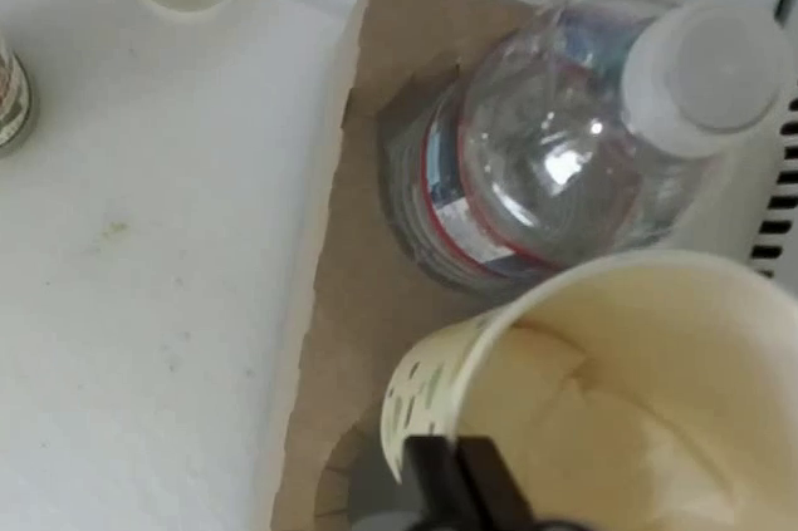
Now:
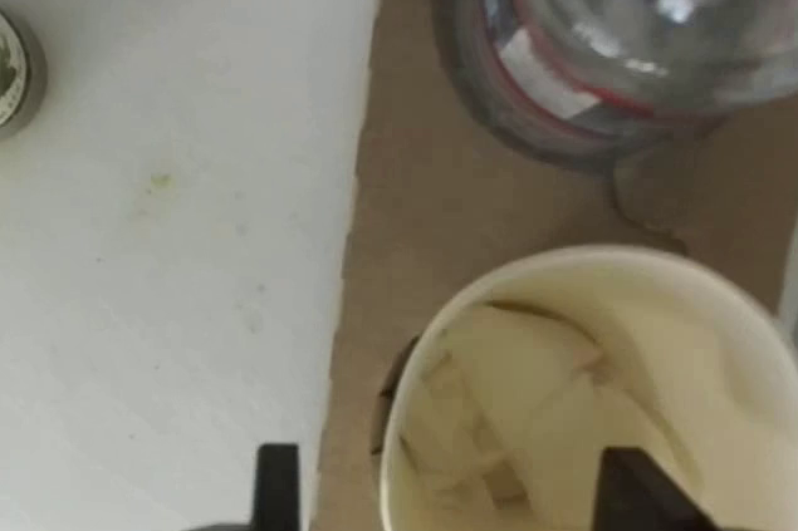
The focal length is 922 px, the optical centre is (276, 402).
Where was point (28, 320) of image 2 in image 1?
out of view
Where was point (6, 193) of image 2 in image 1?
out of view
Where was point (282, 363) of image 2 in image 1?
[191, 403]
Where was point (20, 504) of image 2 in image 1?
out of view
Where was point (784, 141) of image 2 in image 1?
hidden
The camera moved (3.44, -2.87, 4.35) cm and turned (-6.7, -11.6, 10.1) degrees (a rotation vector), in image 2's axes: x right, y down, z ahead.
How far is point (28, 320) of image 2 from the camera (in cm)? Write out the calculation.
Match in image 1: out of view, so can't triangulate
Depth ~ 32.1 cm
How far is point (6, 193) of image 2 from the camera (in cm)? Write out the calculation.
Match in image 1: out of view, so can't triangulate
Depth ~ 31.2 cm
